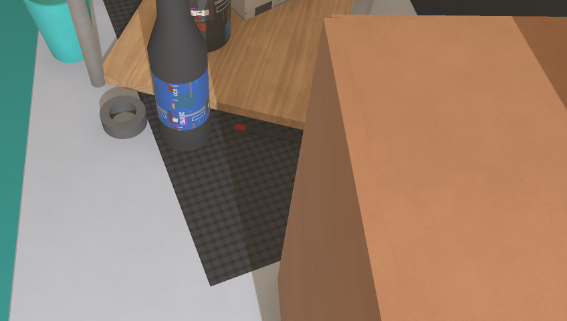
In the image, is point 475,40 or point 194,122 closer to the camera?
point 475,40

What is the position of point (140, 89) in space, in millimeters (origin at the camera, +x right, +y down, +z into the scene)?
(-183, -90, 688)

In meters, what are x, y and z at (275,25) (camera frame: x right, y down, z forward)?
(-0.011, -0.191, 0.764)

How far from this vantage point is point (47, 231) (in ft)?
1.862

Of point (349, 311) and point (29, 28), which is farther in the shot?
point (29, 28)

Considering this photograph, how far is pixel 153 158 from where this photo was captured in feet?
2.075

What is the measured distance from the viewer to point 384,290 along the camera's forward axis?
7.75 inches

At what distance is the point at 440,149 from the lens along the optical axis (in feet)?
0.782

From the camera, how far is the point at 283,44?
74.3 cm

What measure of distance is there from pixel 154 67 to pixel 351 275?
0.376 meters

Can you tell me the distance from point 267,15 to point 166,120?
0.857 feet

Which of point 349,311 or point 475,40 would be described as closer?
point 349,311

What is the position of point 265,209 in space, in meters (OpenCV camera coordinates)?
(-0.021, 0.055, 0.604)

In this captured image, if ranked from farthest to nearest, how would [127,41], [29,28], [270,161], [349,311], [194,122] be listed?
[29,28] → [127,41] → [270,161] → [194,122] → [349,311]

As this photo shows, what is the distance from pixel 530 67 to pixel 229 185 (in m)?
0.399

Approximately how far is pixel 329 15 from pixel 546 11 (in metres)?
0.361

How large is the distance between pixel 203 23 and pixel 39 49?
0.765 feet

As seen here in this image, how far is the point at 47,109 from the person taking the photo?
663mm

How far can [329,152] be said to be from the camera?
276 mm

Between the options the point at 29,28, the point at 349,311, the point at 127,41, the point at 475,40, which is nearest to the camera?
the point at 349,311

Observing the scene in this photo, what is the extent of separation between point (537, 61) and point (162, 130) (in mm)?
445

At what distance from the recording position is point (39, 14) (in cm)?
63.5

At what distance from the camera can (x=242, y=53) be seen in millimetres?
725
